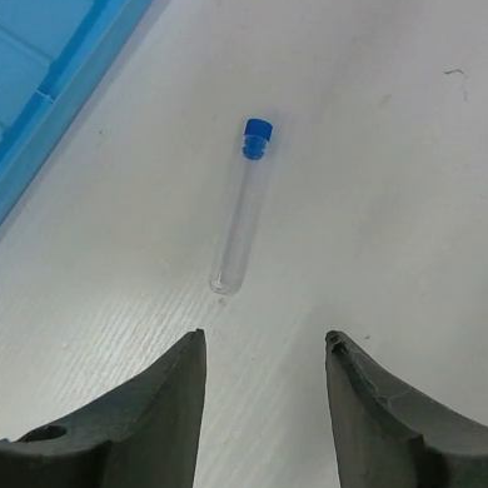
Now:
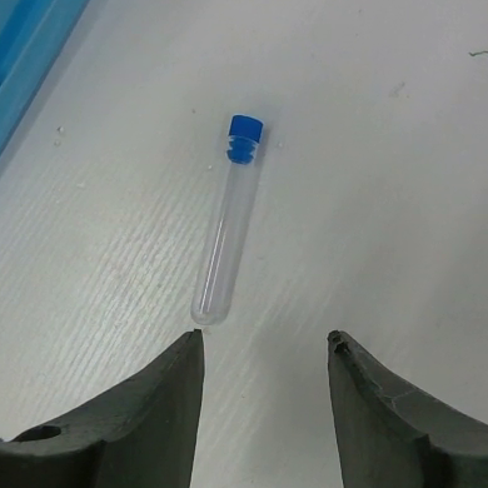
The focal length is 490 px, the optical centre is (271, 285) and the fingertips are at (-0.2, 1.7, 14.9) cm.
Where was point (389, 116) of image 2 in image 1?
[378, 123]
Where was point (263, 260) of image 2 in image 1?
[271, 241]
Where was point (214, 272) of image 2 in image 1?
[230, 249]
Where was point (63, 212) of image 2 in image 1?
[101, 200]
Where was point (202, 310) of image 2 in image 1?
[219, 280]
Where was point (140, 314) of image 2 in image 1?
[165, 287]
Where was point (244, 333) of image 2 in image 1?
[254, 303]
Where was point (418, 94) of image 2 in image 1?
[402, 105]
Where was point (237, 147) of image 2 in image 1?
[250, 144]
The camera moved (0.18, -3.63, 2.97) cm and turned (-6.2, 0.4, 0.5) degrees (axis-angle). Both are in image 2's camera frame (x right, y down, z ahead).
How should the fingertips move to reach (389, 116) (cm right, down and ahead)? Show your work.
Same point in image 1: (378, 123)
Lens distortion: small
Without the rotation = (378, 123) rotated by (6.2, -0.4, -0.5) degrees = (377, 61)
Shift in y = 61 - 116 = -55 px
Pixels from centre = 61 - 285 = -224 px
Depth = (focal length * move down - pixels from centre * move ahead) / shift = (490 * (-3.63) - (-224) * 2.97) / (-55) = (-1778.7 - (-665.28)) / (-55) = -1113.42 / (-55) = 20.2 cm
Right of the camera = (x - centre x) * depth / focal length = (389 - 271) * 20.2 / 490 = 4.9 cm
Down from the camera = (y - centre y) * depth / focal length = (116 - 285) * 20.2 / 490 = -7.0 cm
Offset = (right, down, depth) - fingertips = (4.9, -7.0, 20.2) - (-0.2, 1.7, 14.9) = (5.1, -8.7, 5.3) cm
Between the fingers? no
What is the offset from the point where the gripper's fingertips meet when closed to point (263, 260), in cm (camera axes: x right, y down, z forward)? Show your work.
Same point in image 1: (271, 241)
Lens distortion: small
Without the rotation = (271, 241) rotated by (6.2, -0.4, -0.5) degrees = (267, 187)
Shift in y = 187 - 260 = -73 px
Pixels from centre = 187 - 285 = -98 px
Depth = (focal length * move down - pixels from centre * move ahead) / shift = (490 * (-3.63) - (-98) * 2.97) / (-73) = (-1778.7 - (-291.06)) / (-73) = -1487.64 / (-73) = 20.4 cm
Right of the camera = (x - centre x) * depth / focal length = (263 - 271) * 20.4 / 490 = -0.3 cm
Down from the camera = (y - centre y) * depth / focal length = (260 - 285) * 20.4 / 490 = -1.0 cm
Offset = (right, down, depth) - fingertips = (-0.3, -1.0, 20.4) - (-0.2, 1.7, 14.9) = (-0.1, -2.7, 5.5) cm
Between the fingers? no
